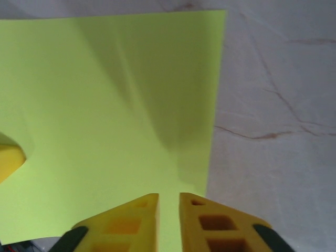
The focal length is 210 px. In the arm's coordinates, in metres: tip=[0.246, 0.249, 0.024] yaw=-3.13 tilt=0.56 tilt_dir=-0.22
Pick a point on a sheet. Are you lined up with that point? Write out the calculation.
Sheet: pixel (105, 105)
Where the gripper would land: (182, 188)
Offset right in the image ≈ -0.046 m
Offset up in the image ≈ 0.039 m
Image right, in the arm's axes = (cos(yaw), sin(yaw)) = (cos(-3.13), sin(-3.13)) = (-1.000, -0.012)
Image up, in the arm's axes = (-sin(yaw), cos(yaw)) = (0.012, -1.000)
Move = offset right * image right + offset up * image up = -0.046 * (-1.000, -0.012) + 0.039 * (0.012, -1.000) = (0.046, -0.038) m
New position = tip + move = (0.246, 0.249) + (0.046, -0.038) = (0.292, 0.211) m
Length of the move = sqrt(0.046^2 + (-0.038)^2) = 0.060 m
Lined up (within 0.02 m)? 0.060 >= 0.02, so no
